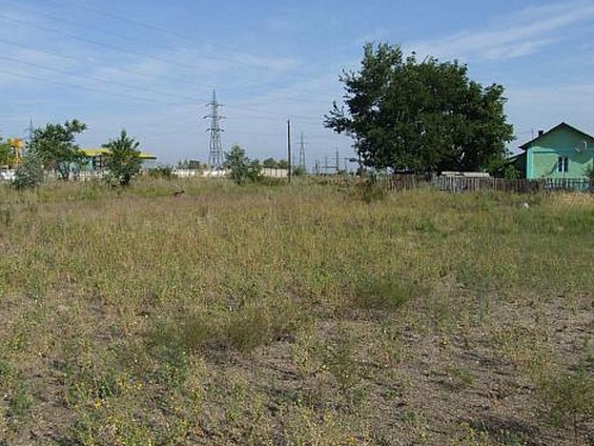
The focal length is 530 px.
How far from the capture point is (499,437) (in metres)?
3.09

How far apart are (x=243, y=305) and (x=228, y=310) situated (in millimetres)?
262

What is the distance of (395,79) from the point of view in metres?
31.9

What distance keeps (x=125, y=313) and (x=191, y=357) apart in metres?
1.70

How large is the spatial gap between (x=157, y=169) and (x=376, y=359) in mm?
30858

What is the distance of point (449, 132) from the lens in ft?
101

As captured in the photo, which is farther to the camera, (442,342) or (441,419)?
(442,342)

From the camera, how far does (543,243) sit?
35.3 ft

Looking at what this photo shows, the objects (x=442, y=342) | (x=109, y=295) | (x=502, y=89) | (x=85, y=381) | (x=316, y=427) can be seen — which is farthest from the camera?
(x=502, y=89)

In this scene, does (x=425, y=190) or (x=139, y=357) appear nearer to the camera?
(x=139, y=357)

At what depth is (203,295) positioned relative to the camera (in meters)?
6.39

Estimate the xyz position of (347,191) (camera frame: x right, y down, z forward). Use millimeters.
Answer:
(1872, -1150, 19918)

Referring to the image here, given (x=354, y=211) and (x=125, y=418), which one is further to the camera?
(x=354, y=211)

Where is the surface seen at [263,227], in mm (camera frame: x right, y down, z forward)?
(-705, 101, 11127)

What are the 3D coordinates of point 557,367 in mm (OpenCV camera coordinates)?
(2034, 1130, 4194)

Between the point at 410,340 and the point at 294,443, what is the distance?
237 centimetres

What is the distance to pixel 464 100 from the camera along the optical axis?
31.7m

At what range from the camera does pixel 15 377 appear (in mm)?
3888

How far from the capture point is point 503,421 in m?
3.30

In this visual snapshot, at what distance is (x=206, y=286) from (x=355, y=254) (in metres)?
3.12

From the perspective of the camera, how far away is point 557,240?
37.1 feet

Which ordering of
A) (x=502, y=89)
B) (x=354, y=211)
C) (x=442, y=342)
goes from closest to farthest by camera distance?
1. (x=442, y=342)
2. (x=354, y=211)
3. (x=502, y=89)

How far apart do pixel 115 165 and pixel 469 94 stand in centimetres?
2038
